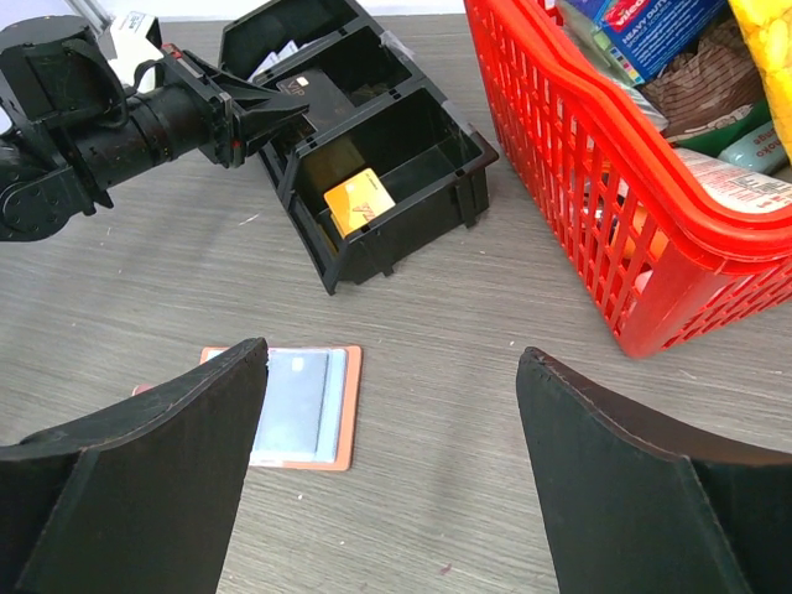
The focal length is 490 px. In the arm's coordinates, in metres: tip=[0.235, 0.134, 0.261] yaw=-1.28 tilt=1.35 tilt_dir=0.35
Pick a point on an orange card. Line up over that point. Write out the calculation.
Orange card: pixel (360, 199)
Where the gripper would land: (475, 466)
Offset right in the picture: about -0.089 m
Offset up in the picture: about 0.242 m
Picture right, in the arm's axes = (cos(yaw), sin(yaw)) = (cos(-1.28), sin(-1.28)) = (0.287, -0.958)
Picture up, in the arm's axes = (-sin(yaw), cos(yaw)) = (0.958, 0.287)
Move = offset right * picture right + offset up * picture up = -0.089 * (0.287, -0.958) + 0.242 * (0.958, 0.287) = (0.206, 0.155) m
Target = tip + move = (0.235, 0.134) + (0.206, 0.155) = (0.441, 0.289) m
Distance to move = sqrt(0.206^2 + 0.155^2) = 0.258 m
Lined up already (within 0.02 m)? 0.258 >= 0.02, so no
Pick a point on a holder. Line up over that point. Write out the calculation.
Holder: pixel (426, 220)
Where the gripper would land: (475, 466)
Offset right in the picture: about -0.024 m
Offset up in the picture: about 0.196 m
Picture right, in the arm's axes = (cos(yaw), sin(yaw)) = (cos(-1.28), sin(-1.28)) = (0.287, -0.958)
Picture up, in the arm's axes = (-sin(yaw), cos(yaw)) = (0.958, 0.287)
Move = offset right * picture right + offset up * picture up = -0.024 * (0.287, -0.958) + 0.196 * (0.958, 0.287) = (0.181, 0.079) m
Target = tip + move = (0.235, 0.134) + (0.181, 0.079) = (0.416, 0.213) m
Distance to move = sqrt(0.181^2 + 0.079^2) = 0.197 m
Lined up already (within 0.02 m)? 0.197 >= 0.02, so no
